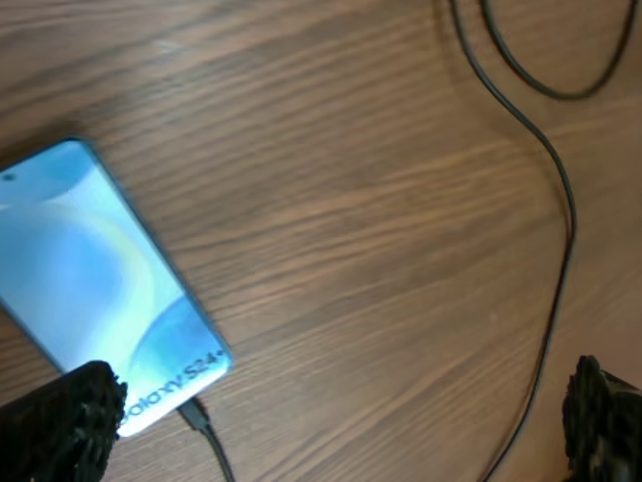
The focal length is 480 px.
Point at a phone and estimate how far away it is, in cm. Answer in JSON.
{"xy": [42, 229], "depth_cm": 22.8}
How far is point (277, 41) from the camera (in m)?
0.27
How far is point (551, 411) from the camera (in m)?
0.45
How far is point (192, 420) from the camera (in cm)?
28.8
